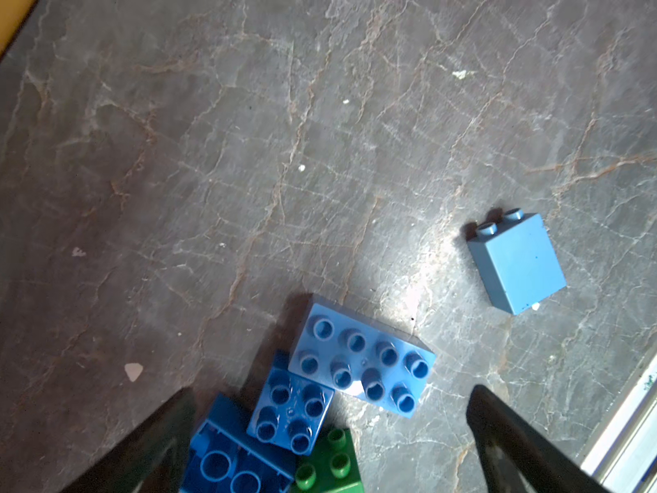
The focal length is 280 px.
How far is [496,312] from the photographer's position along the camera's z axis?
154 mm

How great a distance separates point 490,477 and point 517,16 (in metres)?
0.196

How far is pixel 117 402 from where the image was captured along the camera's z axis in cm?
14.0

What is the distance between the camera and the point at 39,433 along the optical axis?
13.7 centimetres

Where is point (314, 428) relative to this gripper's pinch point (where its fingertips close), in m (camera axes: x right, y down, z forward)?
(-0.007, 0.028, 0.033)

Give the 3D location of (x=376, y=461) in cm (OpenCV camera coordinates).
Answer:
(2.7, 11.1, 15.4)

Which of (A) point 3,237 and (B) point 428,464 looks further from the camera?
(B) point 428,464

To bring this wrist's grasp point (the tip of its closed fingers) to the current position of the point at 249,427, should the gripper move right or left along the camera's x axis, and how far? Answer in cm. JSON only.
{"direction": "left", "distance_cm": 3.6}

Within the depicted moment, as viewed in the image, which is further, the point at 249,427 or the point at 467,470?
the point at 467,470

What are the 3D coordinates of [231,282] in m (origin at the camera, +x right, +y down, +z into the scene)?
(-0.049, 0.017, 0.141)

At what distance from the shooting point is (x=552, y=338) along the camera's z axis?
15.8 cm

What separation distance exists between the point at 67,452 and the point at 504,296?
0.229m

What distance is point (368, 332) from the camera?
126 millimetres

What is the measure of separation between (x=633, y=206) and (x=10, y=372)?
33.8cm

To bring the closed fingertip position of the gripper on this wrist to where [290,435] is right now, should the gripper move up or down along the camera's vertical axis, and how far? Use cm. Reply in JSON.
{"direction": "down", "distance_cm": 3.0}

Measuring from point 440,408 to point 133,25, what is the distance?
0.784ft

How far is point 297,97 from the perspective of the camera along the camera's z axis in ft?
0.453

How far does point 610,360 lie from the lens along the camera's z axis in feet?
0.532

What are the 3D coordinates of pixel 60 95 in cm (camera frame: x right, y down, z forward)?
(-12.4, -6.5, 12.9)

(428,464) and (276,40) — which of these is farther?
(428,464)

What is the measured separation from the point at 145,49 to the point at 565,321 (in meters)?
0.258

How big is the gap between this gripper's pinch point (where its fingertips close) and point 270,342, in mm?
59

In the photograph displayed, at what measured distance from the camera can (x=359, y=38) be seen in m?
0.139

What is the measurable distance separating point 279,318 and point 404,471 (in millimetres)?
108

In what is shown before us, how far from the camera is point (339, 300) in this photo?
146 mm
